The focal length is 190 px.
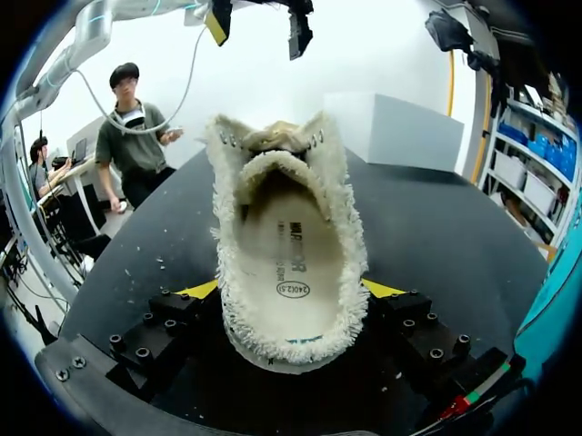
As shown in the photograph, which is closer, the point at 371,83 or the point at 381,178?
the point at 381,178

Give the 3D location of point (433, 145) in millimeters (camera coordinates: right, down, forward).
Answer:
(322, -159, 330)

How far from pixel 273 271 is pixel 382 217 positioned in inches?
5.62

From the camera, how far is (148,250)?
14.3 centimetres

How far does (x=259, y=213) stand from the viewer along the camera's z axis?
0.146 m

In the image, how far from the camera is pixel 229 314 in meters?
0.065

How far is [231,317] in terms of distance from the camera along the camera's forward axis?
0.064m

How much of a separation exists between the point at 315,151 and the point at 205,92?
162.5 cm

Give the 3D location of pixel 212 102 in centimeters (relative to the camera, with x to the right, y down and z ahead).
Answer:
(-65.2, -92.9, 128.5)

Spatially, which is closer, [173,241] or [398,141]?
[173,241]

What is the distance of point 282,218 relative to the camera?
145mm

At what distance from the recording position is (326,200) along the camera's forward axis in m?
0.123

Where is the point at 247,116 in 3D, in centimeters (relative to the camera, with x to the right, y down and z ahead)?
(-35.7, -79.9, 138.7)

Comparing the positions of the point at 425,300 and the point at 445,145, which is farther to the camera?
the point at 445,145

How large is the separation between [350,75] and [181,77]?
1407mm

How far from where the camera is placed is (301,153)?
17.1 centimetres

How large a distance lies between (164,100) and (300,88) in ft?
3.934

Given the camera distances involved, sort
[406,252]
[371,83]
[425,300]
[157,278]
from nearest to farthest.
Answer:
[425,300], [157,278], [406,252], [371,83]

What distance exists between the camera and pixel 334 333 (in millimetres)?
64

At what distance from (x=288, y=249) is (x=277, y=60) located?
157.9 cm

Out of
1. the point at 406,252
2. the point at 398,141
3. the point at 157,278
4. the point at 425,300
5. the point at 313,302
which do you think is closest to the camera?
the point at 425,300

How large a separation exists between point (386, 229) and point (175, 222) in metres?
0.221

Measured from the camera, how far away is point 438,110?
1.317 m
